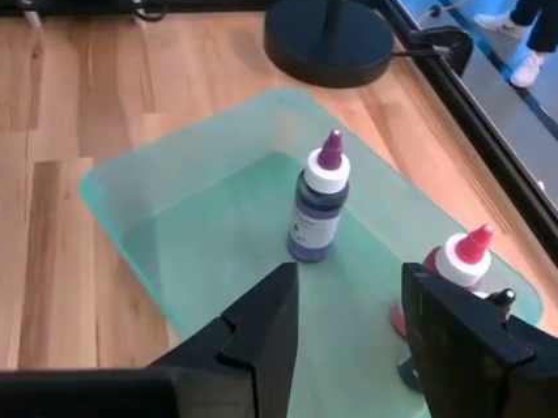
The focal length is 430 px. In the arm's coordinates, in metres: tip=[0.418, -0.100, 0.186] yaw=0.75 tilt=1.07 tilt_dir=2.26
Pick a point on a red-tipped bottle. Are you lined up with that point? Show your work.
Red-tipped bottle: at (463, 260)
Spot straight below the gripper: below the picture
Gap right in the picture ≈ 0.082 m
Gap up in the picture ≈ 0.072 m
Picture right, in the arm's axes = (cos(yaw), sin(yaw)) = (cos(0.75), sin(0.75)) = (0.732, 0.682)
Picture up, in the arm's axes = (-sin(yaw), cos(yaw)) = (-0.682, 0.732)
Move = gap right * picture right + gap up * picture up = 0.082 * (0.732, 0.682) + 0.072 * (-0.682, 0.732) = (0.011, 0.109) m
Target = tip + move = (0.418, -0.100) + (0.011, 0.109) = (0.429, 0.009) m
Distance to move = sqrt(0.011^2 + 0.109^2) = 0.110 m
Lined up (within 0.02 m)? 0.110 >= 0.02, so no
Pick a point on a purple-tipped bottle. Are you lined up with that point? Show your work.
Purple-tipped bottle: at (320, 212)
Spot straight below the gripper: below the picture
Gap right in the picture ≈ 0.007 m
Gap up in the picture ≈ 0.119 m
Picture right, in the arm's axes = (cos(yaw), sin(yaw)) = (cos(0.75), sin(0.75)) = (0.732, 0.682)
Picture up, in the arm's axes = (-sin(yaw), cos(yaw)) = (-0.682, 0.732)
Move = gap right * picture right + gap up * picture up = 0.007 * (0.732, 0.682) + 0.119 * (-0.682, 0.732) = (-0.076, 0.092) m
Target = tip + move = (0.418, -0.100) + (-0.076, 0.092) = (0.342, -0.008) m
Distance to move = sqrt((-0.076)^2 + 0.092^2) = 0.119 m
Lined up (within 0.02 m)? 0.119 >= 0.02, so no
